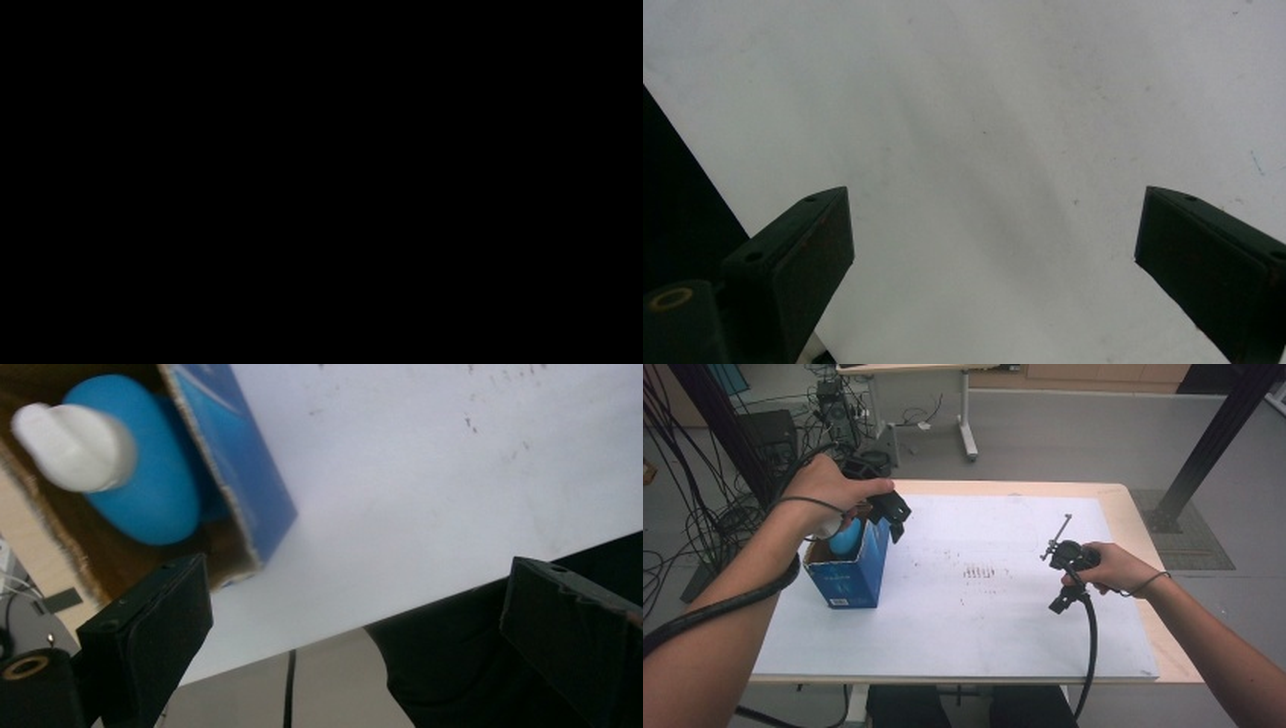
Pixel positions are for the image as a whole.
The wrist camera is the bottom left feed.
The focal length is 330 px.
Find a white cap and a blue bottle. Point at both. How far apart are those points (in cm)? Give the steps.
White cap: pixel (71, 444), depth ~ 12.1 cm
Blue bottle: pixel (148, 478), depth ~ 14.9 cm
Difference in the image plane ~ 1.5 cm
Depth difference = 14.9 - 12.1 = 2.8 cm
Straight-line distance = sqrt(difference in the image plane**2 + depth difference**2) = sqrt(1.5**2 + 2.8**2) = 3.2 cm
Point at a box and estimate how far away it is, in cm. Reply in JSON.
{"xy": [243, 478], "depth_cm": 19.3}
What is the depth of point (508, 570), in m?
0.338
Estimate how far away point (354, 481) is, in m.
0.317
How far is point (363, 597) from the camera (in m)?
0.351
